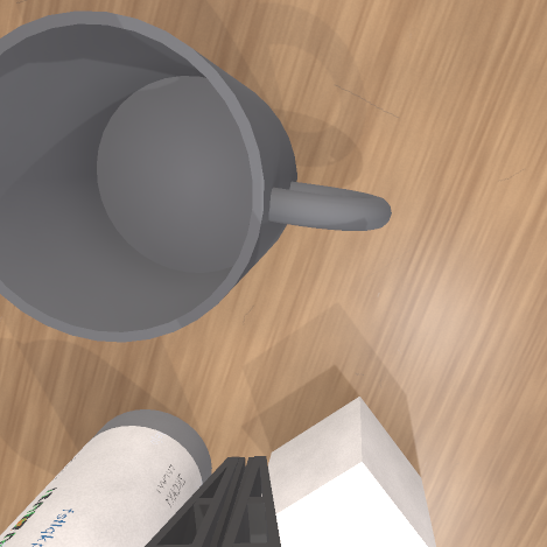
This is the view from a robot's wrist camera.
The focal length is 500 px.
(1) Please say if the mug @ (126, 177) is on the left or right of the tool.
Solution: Left
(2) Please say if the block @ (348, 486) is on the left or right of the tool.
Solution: Right
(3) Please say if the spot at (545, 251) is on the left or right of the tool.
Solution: Right
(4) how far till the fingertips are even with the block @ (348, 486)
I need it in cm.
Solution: 4.4 cm
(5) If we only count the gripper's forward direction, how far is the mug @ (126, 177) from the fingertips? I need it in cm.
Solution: 9.3 cm
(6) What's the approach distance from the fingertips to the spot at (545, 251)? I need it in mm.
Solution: 93 mm
